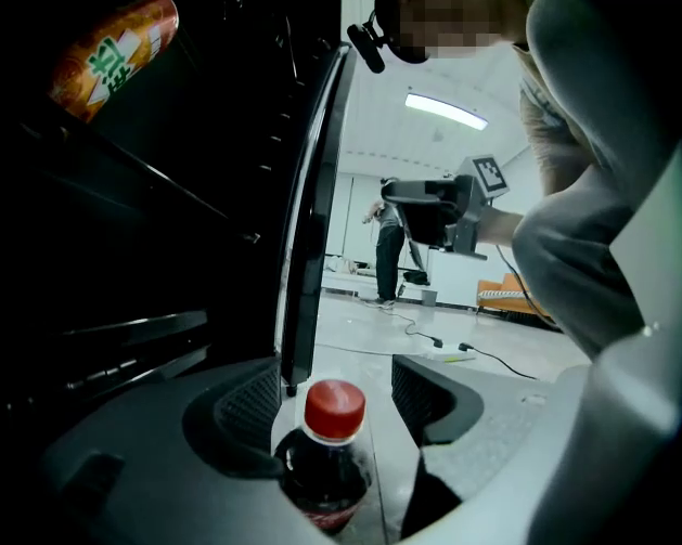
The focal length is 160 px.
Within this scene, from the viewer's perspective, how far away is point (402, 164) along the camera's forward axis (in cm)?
308.4

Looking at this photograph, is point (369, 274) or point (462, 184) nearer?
point (462, 184)

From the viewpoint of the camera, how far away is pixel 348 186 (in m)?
3.33

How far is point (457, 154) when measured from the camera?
241.4cm

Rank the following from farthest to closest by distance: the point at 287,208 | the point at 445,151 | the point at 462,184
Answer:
the point at 445,151, the point at 287,208, the point at 462,184

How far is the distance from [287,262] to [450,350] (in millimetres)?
568

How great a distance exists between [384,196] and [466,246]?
13.3cm

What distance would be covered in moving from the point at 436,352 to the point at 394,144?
3.56m

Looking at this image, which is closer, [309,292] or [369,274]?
[309,292]

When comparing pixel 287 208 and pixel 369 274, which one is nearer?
pixel 287 208

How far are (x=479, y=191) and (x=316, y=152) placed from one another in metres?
0.26

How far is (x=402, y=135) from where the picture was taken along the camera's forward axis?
236.0cm

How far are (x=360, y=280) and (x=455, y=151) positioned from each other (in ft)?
10.28

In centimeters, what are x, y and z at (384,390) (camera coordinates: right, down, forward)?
(8.9, 24.2, 28.8)

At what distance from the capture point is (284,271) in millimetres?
238

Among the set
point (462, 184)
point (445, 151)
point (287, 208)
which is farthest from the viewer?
point (445, 151)

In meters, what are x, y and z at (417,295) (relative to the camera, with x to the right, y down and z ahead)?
(1.447, 0.428, 2.909)

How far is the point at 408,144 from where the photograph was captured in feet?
8.33

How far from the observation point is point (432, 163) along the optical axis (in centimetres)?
287.7

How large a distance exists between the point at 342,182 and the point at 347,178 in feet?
0.53

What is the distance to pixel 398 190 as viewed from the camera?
7.63 inches

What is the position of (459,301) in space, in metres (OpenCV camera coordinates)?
(2.427, 0.599, 2.929)

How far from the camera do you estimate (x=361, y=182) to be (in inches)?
130.74
